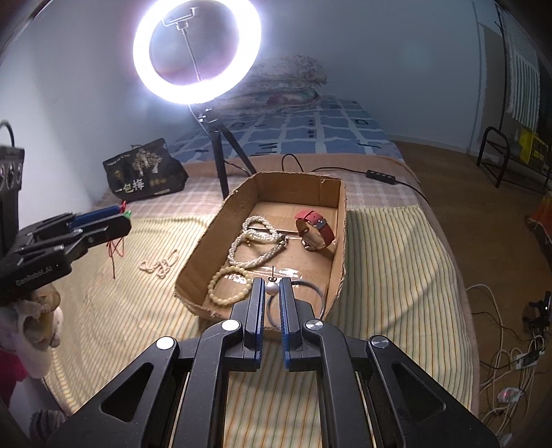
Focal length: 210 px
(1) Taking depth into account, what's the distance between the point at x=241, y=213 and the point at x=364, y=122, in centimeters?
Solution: 80.2
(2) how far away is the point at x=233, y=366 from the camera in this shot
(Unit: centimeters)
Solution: 6.7
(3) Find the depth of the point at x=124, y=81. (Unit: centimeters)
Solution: 57.0
